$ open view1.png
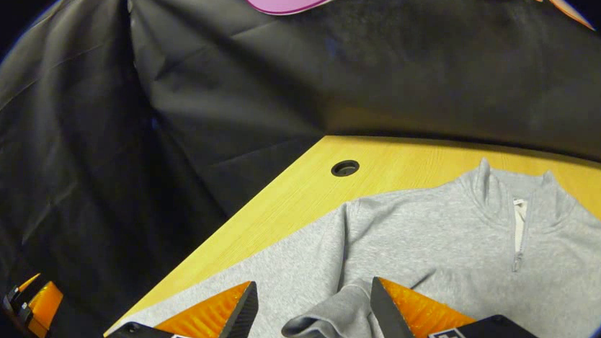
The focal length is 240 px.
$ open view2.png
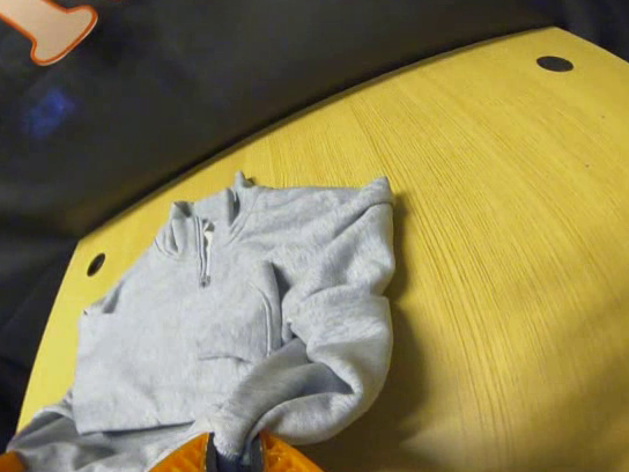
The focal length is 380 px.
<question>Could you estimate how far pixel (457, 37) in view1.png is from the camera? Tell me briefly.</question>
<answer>Pixel (457, 37) in view1.png sits 0.247 meters from the camera.</answer>
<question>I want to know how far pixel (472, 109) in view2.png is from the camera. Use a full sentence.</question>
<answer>Along the camera's viewing axis, pixel (472, 109) in view2.png is 0.436 meters out.</answer>
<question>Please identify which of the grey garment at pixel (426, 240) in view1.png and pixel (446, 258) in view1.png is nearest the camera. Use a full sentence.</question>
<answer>Between pixel (446, 258) in view1.png and the grey garment at pixel (426, 240) in view1.png, the nearer to the camera turns out to be pixel (446, 258) in view1.png.</answer>
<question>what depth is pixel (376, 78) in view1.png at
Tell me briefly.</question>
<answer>The depth of pixel (376, 78) in view1.png is 0.391 meters.</answer>
